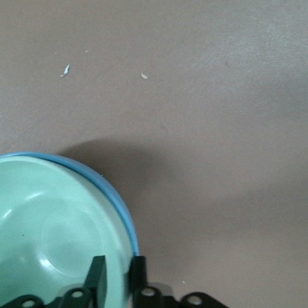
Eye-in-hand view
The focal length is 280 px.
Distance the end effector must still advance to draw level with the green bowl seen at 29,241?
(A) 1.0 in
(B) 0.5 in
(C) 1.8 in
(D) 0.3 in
C
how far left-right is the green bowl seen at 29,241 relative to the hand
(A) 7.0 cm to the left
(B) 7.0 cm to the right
A
